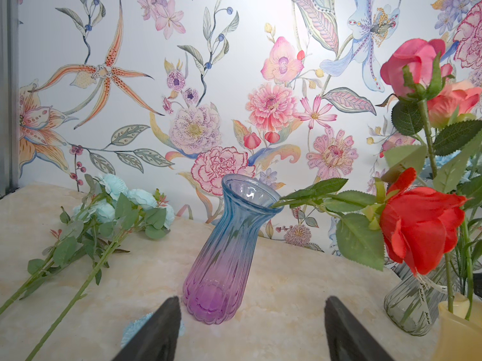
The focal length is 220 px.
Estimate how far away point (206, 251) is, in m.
0.339
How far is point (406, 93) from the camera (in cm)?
22.3
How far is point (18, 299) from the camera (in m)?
0.285
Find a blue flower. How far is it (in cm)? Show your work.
Pixel: (113, 183)
Endpoints: (105, 174), (120, 193)
Span in pixels = √((120 - 105)² + (193 - 174)²) = 24 px
True span ≈ 4.5 cm
Distance from the camera = focal length · true span / span in pixels = 220 · 4.5 / 24 = 41.2 cm
